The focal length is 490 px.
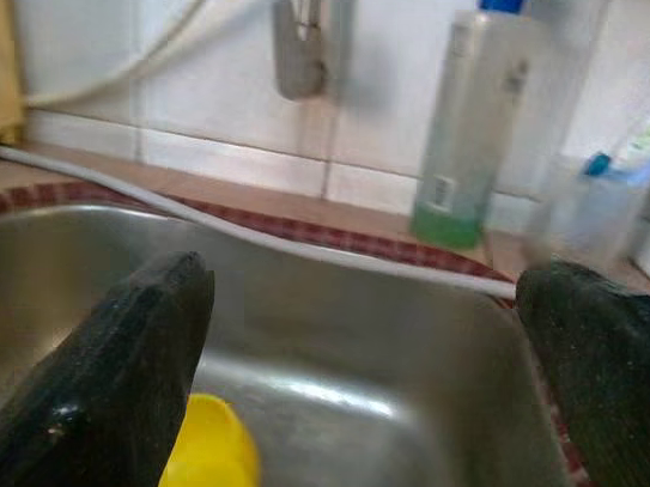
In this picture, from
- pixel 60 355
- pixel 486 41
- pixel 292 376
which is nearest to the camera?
pixel 60 355

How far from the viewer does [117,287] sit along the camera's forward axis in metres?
0.076

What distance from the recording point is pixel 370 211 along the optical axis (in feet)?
1.511

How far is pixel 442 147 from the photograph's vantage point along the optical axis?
38.3cm

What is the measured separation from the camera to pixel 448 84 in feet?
1.219

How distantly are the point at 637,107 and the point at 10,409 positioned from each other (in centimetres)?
46.9

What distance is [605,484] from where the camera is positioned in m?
0.074

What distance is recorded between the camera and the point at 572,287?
0.085m

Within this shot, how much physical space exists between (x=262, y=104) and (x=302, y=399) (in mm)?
274

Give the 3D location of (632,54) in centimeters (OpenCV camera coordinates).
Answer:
(24.4, -15.0, 38.1)

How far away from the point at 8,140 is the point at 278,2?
313mm

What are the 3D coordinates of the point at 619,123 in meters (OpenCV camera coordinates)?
(0.247, -0.100, 0.402)

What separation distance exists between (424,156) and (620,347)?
0.387 meters

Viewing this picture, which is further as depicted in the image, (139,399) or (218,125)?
(218,125)

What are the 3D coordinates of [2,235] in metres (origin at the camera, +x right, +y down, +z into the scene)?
(-0.253, -0.007, 0.370)

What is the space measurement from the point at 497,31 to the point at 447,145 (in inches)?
3.42

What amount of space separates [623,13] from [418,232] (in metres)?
0.230

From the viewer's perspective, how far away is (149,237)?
0.412 m

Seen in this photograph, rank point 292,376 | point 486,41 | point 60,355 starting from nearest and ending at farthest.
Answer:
1. point 60,355
2. point 486,41
3. point 292,376

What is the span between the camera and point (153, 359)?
0.070 metres

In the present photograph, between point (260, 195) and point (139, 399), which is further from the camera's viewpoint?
point (260, 195)

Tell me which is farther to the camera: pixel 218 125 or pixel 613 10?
pixel 218 125

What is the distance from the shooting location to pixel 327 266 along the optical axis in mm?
390
